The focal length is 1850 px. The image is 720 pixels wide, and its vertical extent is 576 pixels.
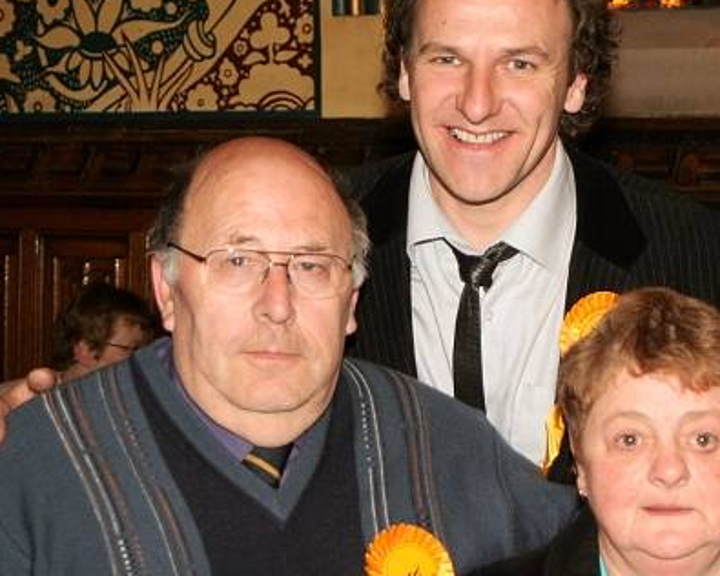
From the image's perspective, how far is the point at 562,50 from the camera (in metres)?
2.75

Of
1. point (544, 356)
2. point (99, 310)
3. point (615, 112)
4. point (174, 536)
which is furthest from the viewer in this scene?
point (615, 112)

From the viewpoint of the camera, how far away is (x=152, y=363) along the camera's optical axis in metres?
2.42

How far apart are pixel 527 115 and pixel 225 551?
0.82 metres

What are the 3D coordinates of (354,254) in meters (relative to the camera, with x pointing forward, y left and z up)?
(2.42, 0.01, 0.04)

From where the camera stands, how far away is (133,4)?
17.2 feet

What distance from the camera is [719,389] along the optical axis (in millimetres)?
2226

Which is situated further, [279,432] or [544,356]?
[544,356]

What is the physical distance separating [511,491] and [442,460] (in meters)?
0.12

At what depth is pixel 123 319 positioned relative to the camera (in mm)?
4302

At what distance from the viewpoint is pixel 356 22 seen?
195 inches

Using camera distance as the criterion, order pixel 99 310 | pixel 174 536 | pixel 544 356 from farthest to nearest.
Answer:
pixel 99 310 > pixel 544 356 > pixel 174 536

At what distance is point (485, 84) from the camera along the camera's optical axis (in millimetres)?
2669

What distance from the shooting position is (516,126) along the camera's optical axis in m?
2.69

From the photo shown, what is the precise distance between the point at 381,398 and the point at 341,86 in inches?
101

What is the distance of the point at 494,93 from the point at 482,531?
0.64 m

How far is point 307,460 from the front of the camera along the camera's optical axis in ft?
7.75

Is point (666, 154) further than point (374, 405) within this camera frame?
Yes

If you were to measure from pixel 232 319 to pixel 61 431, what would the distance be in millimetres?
261

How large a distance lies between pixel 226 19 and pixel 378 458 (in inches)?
114

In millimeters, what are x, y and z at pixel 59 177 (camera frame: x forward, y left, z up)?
(5360, 865, 317)

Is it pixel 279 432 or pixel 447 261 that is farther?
pixel 447 261

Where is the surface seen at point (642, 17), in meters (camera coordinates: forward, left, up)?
(5.39, -0.83, 0.79)
